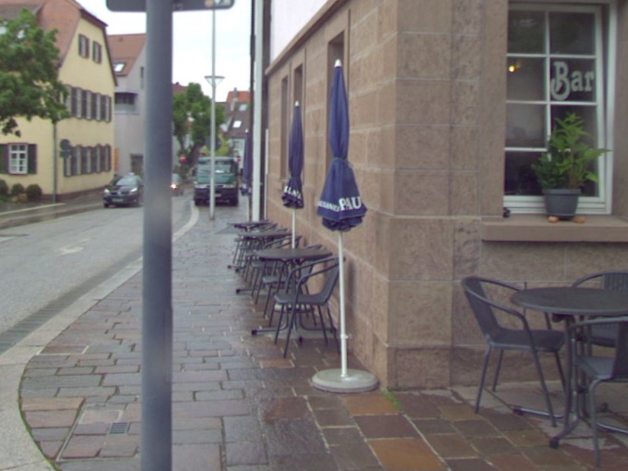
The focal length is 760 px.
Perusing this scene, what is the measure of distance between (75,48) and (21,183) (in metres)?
7.81

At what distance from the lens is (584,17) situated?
543cm

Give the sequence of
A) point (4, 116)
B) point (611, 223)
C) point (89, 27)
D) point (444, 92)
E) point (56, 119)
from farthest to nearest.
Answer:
point (89, 27), point (56, 119), point (4, 116), point (611, 223), point (444, 92)

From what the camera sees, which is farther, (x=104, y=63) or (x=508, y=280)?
(x=104, y=63)

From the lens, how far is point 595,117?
5.61m

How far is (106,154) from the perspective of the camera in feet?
156

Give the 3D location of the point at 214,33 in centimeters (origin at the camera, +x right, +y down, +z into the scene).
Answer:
(-321, -632, 2400)

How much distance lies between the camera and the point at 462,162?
16.3 feet

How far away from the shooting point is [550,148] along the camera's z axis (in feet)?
17.6

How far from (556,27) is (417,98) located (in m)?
1.25

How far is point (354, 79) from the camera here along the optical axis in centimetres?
640

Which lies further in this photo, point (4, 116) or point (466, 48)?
point (4, 116)

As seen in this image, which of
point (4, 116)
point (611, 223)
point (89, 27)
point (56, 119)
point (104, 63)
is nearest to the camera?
point (611, 223)

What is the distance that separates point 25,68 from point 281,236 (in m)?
22.3

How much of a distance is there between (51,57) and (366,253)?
28821mm

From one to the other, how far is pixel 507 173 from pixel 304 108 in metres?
5.31

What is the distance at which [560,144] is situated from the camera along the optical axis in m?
5.17

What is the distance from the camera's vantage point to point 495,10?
16.1 ft

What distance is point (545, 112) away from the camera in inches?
211

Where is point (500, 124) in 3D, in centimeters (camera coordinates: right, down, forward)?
(118, -70, 495)

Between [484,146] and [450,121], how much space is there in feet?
0.90

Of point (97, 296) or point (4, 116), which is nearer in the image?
point (97, 296)

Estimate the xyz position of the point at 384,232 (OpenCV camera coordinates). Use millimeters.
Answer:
(457, -25, 5085)
